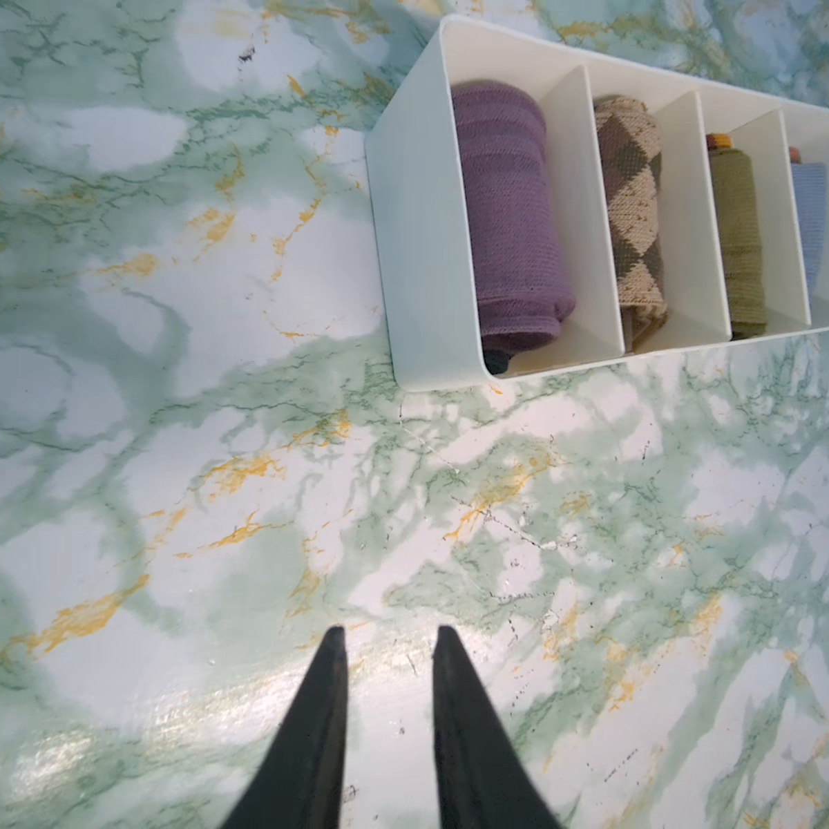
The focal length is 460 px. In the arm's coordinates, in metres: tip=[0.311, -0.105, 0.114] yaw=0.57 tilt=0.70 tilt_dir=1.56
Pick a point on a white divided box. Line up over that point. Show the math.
White divided box: pixel (421, 222)
Spot straight below the gripper: (271, 545)
Gap right in the image ≈ 0.046 m
Gap up in the image ≈ 0.119 m
Image right, in the arm's axes = (cos(yaw), sin(yaw)) = (cos(0.57), sin(0.57)) = (0.842, 0.540)
Image up, in the arm's axes = (-sin(yaw), cos(yaw)) = (-0.540, 0.842)
Move = gap right · image right + gap up · image up = 0.046 · (0.842, 0.540) + 0.119 · (-0.540, 0.842) = (-0.026, 0.125) m
New position = tip + move = (0.311, -0.105) + (-0.026, 0.125) = (0.285, 0.020) m
Distance to move = √((-0.026)² + 0.125²) = 0.128 m
Already lined up (within 0.02 m)? 0.128 ≥ 0.02, so no
